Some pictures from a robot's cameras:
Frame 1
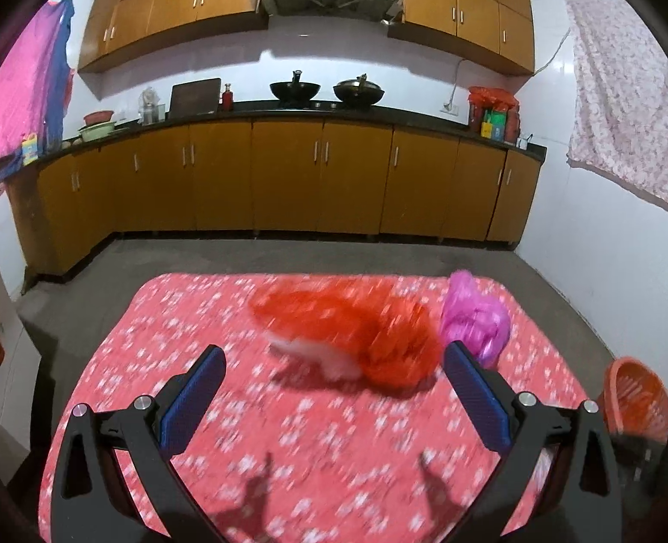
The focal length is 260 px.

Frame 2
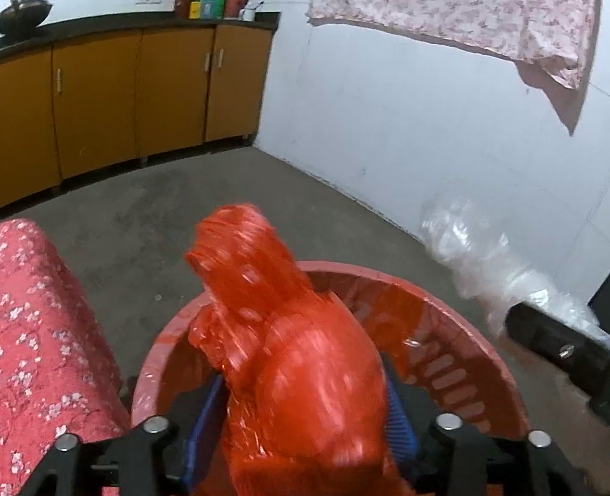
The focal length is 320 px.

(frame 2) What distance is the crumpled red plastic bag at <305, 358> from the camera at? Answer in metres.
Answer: 0.08 metres
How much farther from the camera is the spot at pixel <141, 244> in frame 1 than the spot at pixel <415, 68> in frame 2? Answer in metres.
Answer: 0.34 metres
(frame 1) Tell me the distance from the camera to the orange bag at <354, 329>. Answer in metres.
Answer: 0.18 metres
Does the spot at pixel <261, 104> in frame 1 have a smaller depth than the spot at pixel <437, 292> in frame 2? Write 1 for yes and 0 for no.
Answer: 0
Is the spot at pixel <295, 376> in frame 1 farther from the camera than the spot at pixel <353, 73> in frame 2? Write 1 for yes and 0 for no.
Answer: 0
